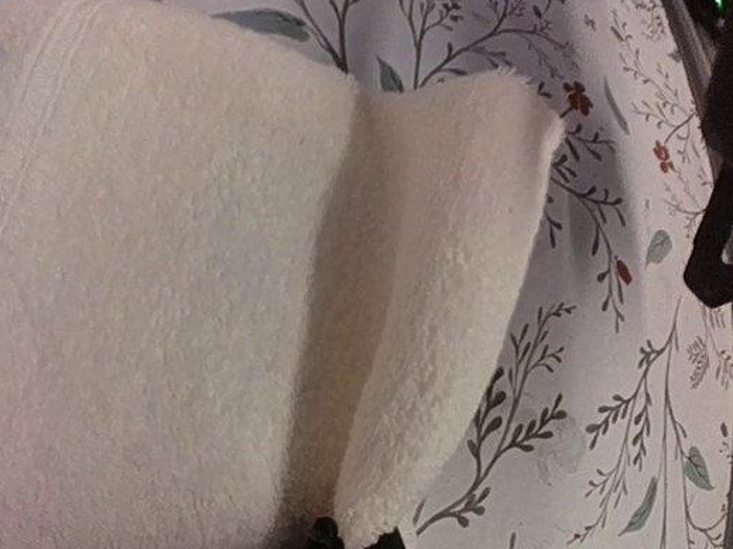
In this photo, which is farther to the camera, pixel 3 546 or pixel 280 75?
pixel 280 75

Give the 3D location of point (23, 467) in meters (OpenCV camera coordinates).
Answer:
(-0.063, 0.035, 0.067)

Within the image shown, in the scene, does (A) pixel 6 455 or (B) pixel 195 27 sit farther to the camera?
(B) pixel 195 27

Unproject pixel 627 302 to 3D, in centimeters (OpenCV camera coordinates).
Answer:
(9.9, 1.0, 16.4)

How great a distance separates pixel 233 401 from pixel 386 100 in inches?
3.20

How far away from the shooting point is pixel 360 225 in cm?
10.5

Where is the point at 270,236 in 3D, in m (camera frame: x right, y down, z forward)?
(-0.020, -0.008, 0.100)

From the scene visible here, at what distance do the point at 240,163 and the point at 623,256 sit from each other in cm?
14.6

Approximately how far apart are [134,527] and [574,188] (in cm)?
17.1

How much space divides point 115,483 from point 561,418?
124 mm

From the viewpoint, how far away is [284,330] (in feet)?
0.316

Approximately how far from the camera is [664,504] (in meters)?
0.150

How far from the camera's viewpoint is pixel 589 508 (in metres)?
0.134

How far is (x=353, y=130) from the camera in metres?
0.112

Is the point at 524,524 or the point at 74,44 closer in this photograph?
the point at 74,44

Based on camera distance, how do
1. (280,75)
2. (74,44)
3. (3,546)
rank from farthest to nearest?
(280,75), (74,44), (3,546)

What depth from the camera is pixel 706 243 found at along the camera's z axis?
0.415ft

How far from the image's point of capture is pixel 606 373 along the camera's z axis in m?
0.150

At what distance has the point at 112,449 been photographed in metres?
0.076

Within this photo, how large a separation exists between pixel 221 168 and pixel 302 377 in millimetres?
47

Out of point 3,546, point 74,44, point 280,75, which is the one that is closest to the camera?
point 3,546

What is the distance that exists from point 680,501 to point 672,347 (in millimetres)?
65

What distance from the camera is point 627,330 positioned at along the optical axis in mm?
160
